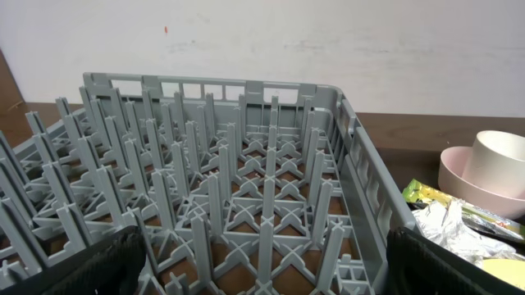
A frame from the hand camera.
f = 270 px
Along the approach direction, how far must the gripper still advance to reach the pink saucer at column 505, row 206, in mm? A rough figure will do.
Around 180 millimetres
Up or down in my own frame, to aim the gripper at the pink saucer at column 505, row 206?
Down
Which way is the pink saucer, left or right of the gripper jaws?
Right
